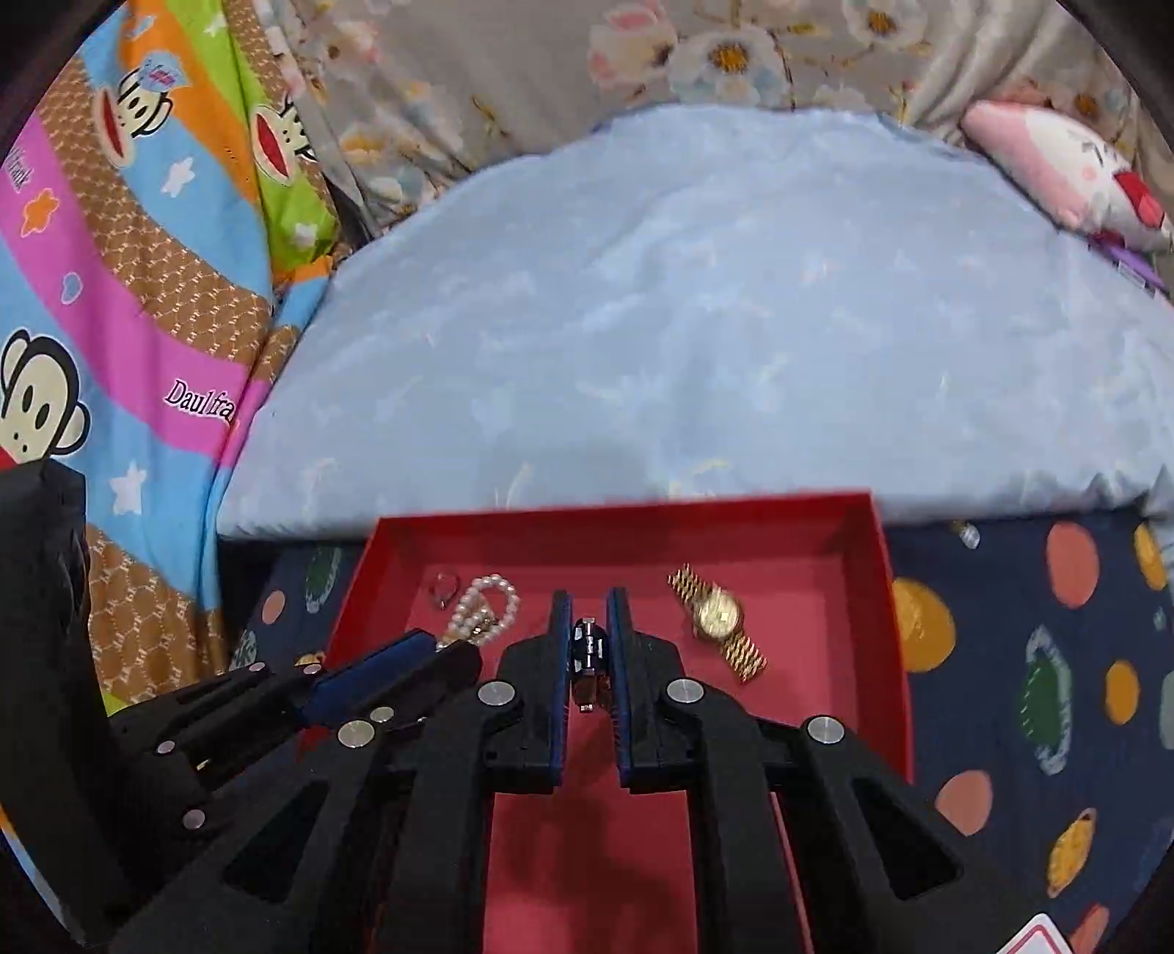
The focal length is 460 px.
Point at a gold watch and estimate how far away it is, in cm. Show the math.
Location: (719, 617)
Opposite edges: (695, 634), (743, 608)
Size in pixels = √((743 − 695)² + (634 − 608)²) = 55 px
True size ≈ 2.3 cm
Depth = focal length × true size ÷ size in pixels = 460 × 2.3 ÷ 55 = 19.2 cm
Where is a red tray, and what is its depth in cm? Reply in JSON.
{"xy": [588, 866], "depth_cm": 14.0}
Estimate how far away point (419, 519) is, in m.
0.22
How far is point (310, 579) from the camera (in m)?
0.29
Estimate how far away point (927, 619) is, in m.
0.16
